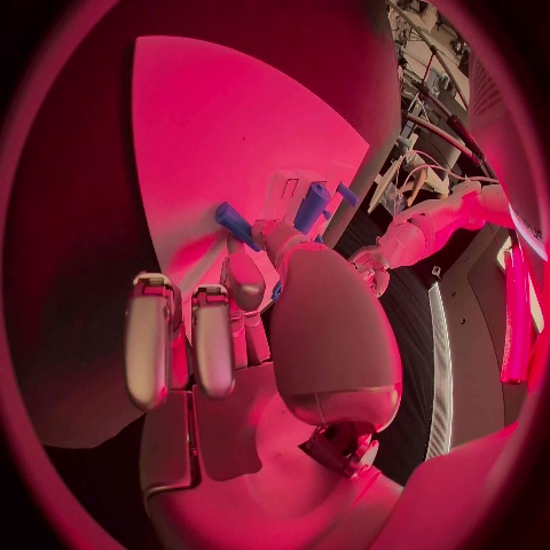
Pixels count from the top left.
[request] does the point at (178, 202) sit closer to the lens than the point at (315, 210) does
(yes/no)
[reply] Yes.
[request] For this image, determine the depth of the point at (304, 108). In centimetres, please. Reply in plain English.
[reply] Around 9.8 centimeters.
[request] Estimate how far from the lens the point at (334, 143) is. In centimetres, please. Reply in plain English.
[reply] 16.0 centimeters or so.
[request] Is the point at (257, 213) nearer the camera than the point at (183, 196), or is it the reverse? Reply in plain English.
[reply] The closer one is the point at (183, 196).
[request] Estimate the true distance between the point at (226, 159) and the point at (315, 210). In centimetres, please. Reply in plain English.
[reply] Looks like 10.5 centimeters.
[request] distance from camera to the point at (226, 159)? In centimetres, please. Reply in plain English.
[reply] 8.8 centimeters.
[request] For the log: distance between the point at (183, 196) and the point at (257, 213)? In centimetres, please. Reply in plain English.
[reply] It's about 7.8 centimeters.
